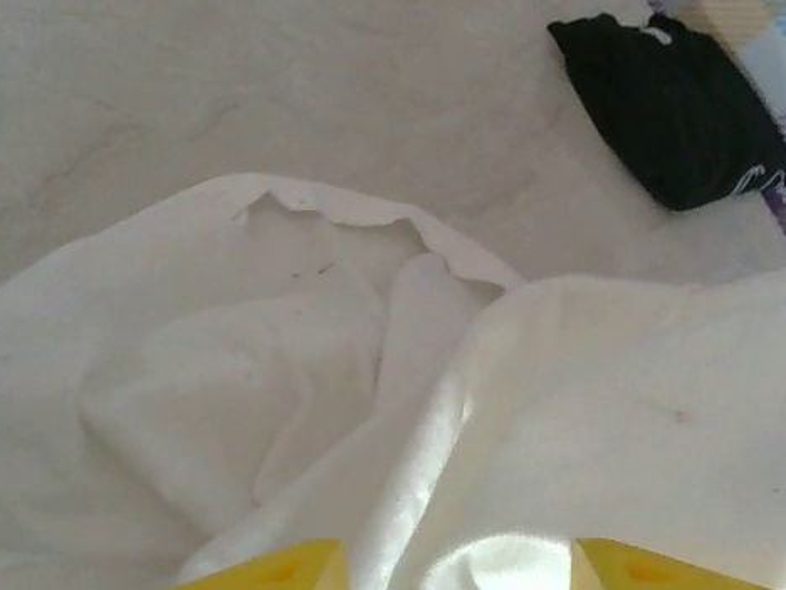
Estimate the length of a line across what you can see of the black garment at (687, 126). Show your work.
Real size ≈ 18.8 cm
Endpoints: (610, 16), (733, 192)
Apparent size = √((733 − 610)² + (192 − 16)²) = 215 px
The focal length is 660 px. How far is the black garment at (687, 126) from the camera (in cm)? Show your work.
Depth = focal length × real size ÷ apparent size = 660 × 18.8 ÷ 215 = 57.7 cm
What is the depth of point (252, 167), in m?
0.351
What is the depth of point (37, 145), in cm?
29.3
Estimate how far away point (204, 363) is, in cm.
24.0
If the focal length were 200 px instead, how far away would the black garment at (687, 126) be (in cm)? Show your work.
Depth = focal length × real size ÷ apparent size = 200 × 18.8 ÷ 215 = 17.5 cm
